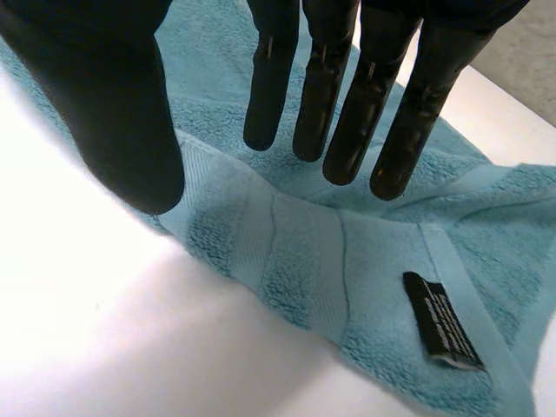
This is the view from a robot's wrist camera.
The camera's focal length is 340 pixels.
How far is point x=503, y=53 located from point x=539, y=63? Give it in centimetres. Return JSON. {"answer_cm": 5.4}
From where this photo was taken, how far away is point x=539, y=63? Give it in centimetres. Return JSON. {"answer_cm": 50.9}
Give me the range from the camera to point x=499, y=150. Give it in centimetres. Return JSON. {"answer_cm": 40.4}
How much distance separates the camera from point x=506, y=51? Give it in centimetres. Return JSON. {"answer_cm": 53.8}
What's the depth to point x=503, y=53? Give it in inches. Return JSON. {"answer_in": 21.3}
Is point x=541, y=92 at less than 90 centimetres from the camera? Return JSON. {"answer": true}
